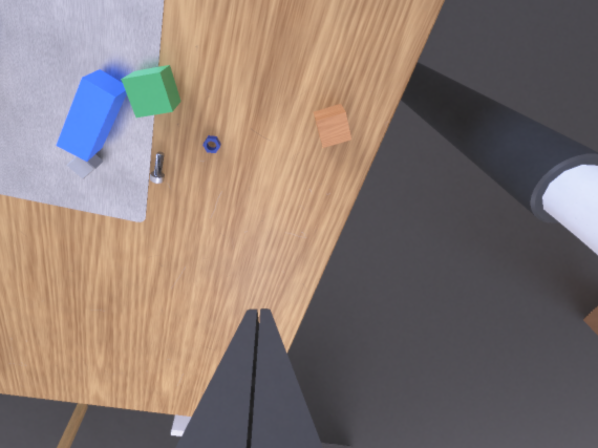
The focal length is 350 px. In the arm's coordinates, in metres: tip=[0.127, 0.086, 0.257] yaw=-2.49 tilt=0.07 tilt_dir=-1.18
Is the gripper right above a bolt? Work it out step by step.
Bolt: at (157, 170)
Where the gripper would land: (268, 91)
Gap right in the picture ~ -0.124 m
Gap up in the picture ~ -0.078 m
Picture right, in the arm's axes = (cos(yaw), sin(yaw)) = (cos(-2.49), sin(-2.49)) = (-0.795, -0.606)
Picture up, in the arm's axes = (-sin(yaw), cos(yaw)) = (0.606, -0.795)
Move = gap right * picture right + gap up * picture up = -0.124 * (-0.795, -0.606) + (-0.078) * (0.606, -0.795) = (0.051, 0.137) m
Goal = tip + move = (0.127, 0.086) + (0.051, 0.137) = (0.178, 0.223) m
Distance to move = sqrt(0.051**2 + 0.137**2) = 0.146 m
Lined up (within 0.02 m)? 0.146 >= 0.02, so no
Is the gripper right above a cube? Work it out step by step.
Cube: at (151, 91)
Where the gripper would land: (268, 91)
Gap right in the picture ~ -0.104 m
Gap up in the picture ~ 0.011 m
Picture right, in the arm's axes = (cos(yaw), sin(yaw)) = (cos(-2.49), sin(-2.49)) = (-0.795, -0.606)
Picture up, in the arm's axes = (-sin(yaw), cos(yaw)) = (0.606, -0.795)
Move = gap right * picture right + gap up * picture up = -0.104 * (-0.795, -0.606) + 0.011 * (0.606, -0.795) = (0.089, 0.054) m
Goal = tip + move = (0.127, 0.086) + (0.089, 0.054) = (0.216, 0.140) m
Distance to move = sqrt(0.089**2 + 0.054**2) = 0.104 m
Lined up (within 0.02 m)? 0.104 >= 0.02, so no
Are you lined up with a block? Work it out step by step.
Block: at (333, 125)
Where the gripper would land: (268, 91)
Gap right in the picture ~ 0.061 m
Gap up in the picture ~ -0.027 m
Picture right, in the arm's axes = (cos(yaw), sin(yaw)) = (cos(-2.49), sin(-2.49)) = (-0.795, -0.606)
Picture up, in the arm's axes = (-sin(yaw), cos(yaw)) = (0.606, -0.795)
Move = gap right * picture right + gap up * picture up = 0.061 * (-0.795, -0.606) + (-0.027) * (0.606, -0.795) = (-0.065, -0.016) m
Goal = tip + move = (0.127, 0.086) + (-0.065, -0.016) = (0.062, 0.070) m
Distance to move = sqrt((-0.065)**2 + (-0.016)**2) = 0.067 m
Lined up (within 0.02 m)? 0.067 >= 0.02, so no
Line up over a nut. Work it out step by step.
Nut: at (208, 147)
Where the gripper would land: (268, 91)
Gap right in the picture ~ -0.067 m
Gap up in the picture ~ -0.055 m
Picture right, in the arm's axes = (cos(yaw), sin(yaw)) = (cos(-2.49), sin(-2.49)) = (-0.795, -0.606)
Picture up, in the arm's axes = (-sin(yaw), cos(yaw)) = (0.606, -0.795)
Move = gap right * picture right + gap up * picture up = -0.067 * (-0.795, -0.606) + (-0.055) * (0.606, -0.795) = (0.020, 0.084) m
Goal = tip + move = (0.127, 0.086) + (0.020, 0.084) = (0.147, 0.170) m
Distance to move = sqrt(0.020**2 + 0.084**2) = 0.086 m
Lined up to begin with (within 0.02 m)? 0.086 >= 0.02, so no
